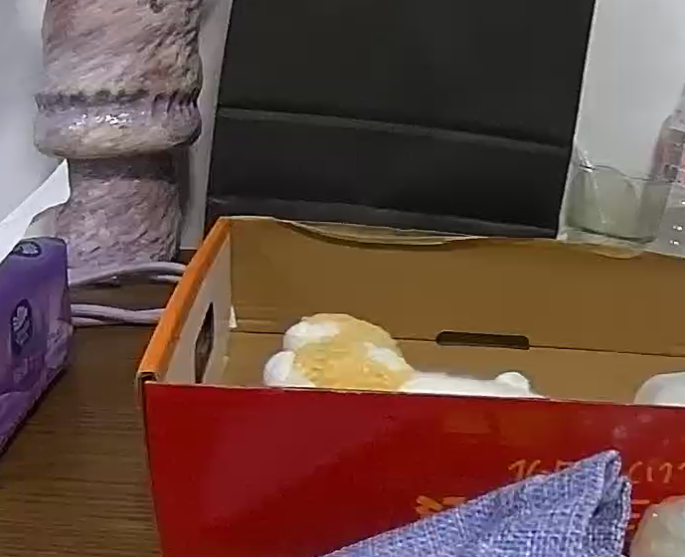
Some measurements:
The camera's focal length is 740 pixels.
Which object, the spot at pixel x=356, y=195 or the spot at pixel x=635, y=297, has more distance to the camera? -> The spot at pixel x=356, y=195, by depth.
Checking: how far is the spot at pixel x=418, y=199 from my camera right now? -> The depth is 0.539 meters.
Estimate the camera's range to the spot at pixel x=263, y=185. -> The spot at pixel x=263, y=185 sits about 0.539 meters away.
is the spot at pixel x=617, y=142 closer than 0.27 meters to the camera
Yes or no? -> no
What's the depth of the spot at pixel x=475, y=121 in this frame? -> That's 0.521 meters.
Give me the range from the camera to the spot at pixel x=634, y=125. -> That's 0.627 meters.
